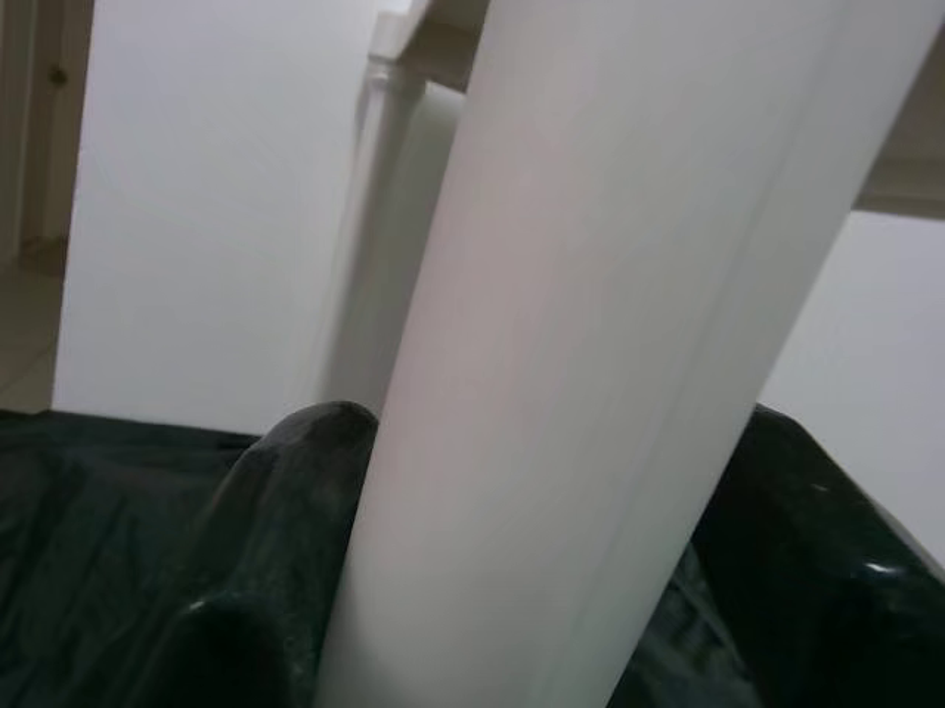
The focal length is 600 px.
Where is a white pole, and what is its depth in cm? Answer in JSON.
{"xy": [660, 161], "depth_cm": 5.5}
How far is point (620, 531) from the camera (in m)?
0.06
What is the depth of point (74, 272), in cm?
50.4
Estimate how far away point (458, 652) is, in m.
0.06
